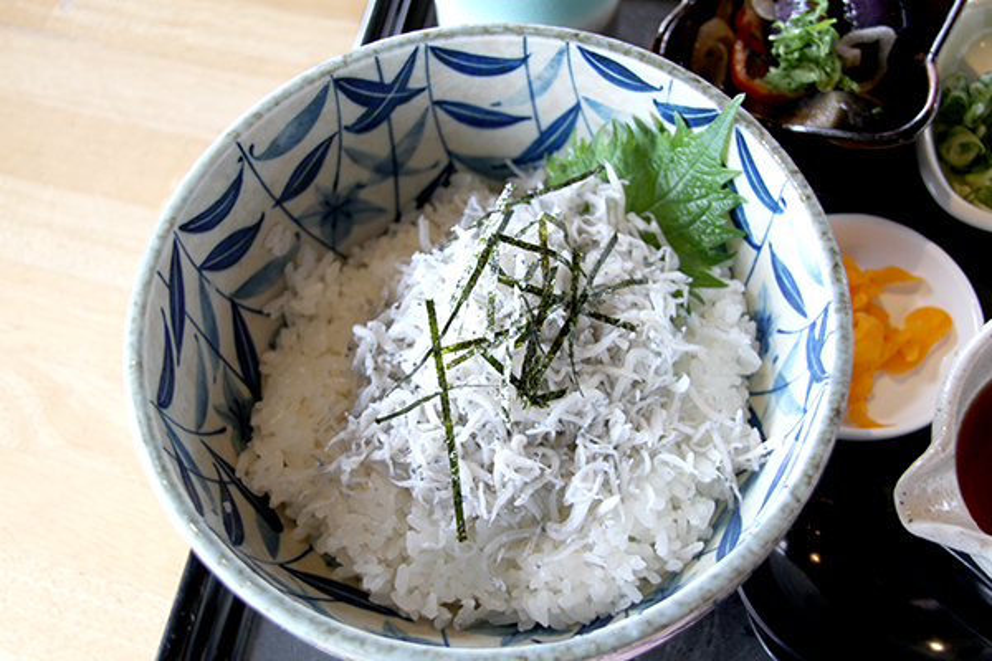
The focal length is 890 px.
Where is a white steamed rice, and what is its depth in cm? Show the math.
Pixel: (516, 471)
Endpoints: (253, 417), (754, 432)
Apparent size = sqrt((754 - 253)^2 + (432 - 417)^2) = 501 px
True size ≈ 12.3 cm
Depth = focal length * true size / apparent size = 890 * 12.3 / 501 = 21.9 cm
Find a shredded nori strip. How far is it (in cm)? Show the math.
Pixel: (447, 418)
Endpoints: (430, 299), (463, 541)
Apparent size = sqrt((463 - 430)^2 + (541 - 299)^2) = 244 px
True size ≈ 5.9 cm
Depth = focal length * true size / apparent size = 890 * 5.9 / 244 = 21.5 cm
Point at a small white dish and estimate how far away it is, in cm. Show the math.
Pixel: (900, 301)
Endpoints: (901, 225), (915, 430)
Apparent size = sqrt((915 - 901)^2 + (430 - 225)^2) = 205 px
True size ≈ 6.5 cm
Depth = focal length * true size / apparent size = 890 * 6.5 / 205 = 28.2 cm
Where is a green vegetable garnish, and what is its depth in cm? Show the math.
Pixel: (670, 184)
Endpoints: (599, 131), (743, 235)
Apparent size = sqrt((743 - 599)^2 + (235 - 131)^2) = 178 px
True size ≈ 4.8 cm
Depth = focal length * true size / apparent size = 890 * 4.8 / 178 = 24.0 cm
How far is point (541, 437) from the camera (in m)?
0.216
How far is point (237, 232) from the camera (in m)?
0.231
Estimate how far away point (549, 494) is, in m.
0.217
